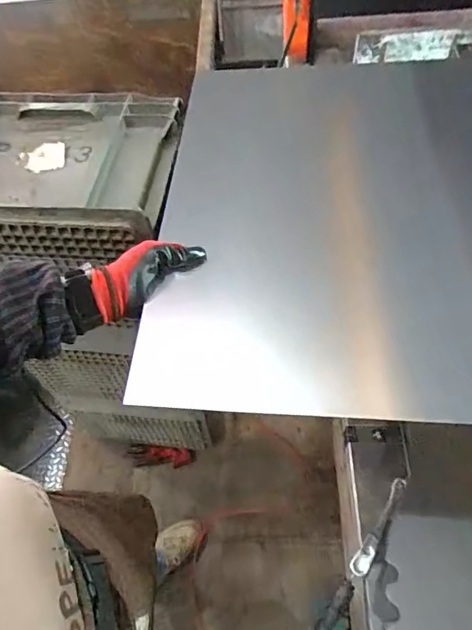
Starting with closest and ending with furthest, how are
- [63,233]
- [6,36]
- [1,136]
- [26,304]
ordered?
1. [26,304]
2. [63,233]
3. [1,136]
4. [6,36]

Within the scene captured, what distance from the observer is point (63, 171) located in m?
0.66

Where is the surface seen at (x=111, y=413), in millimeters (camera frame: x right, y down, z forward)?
(-330, 264, 1184)

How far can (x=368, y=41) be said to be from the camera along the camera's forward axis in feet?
3.98

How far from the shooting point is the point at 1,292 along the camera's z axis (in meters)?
0.43

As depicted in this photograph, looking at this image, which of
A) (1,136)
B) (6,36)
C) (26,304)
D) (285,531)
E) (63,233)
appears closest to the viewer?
(26,304)

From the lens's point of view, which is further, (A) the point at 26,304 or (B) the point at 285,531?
(B) the point at 285,531

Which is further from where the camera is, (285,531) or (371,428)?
(285,531)

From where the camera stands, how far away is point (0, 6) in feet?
5.40

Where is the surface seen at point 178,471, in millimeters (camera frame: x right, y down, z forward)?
(-172, 464, 1321)

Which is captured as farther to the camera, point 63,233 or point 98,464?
point 98,464

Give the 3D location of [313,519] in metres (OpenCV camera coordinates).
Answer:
(0.214, 0.569, 1.242)

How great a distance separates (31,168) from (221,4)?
1437mm

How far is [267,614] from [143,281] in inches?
42.97

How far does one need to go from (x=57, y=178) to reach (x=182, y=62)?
1.50m

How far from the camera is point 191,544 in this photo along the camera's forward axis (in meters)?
1.17

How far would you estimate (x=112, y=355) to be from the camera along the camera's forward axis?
890mm

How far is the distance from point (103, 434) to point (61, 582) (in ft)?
3.47

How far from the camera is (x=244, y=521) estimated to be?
3.912 ft

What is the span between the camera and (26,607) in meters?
0.24

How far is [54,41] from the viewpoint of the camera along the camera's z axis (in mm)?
1813

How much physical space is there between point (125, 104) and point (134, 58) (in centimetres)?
146.2

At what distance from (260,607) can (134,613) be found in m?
0.94
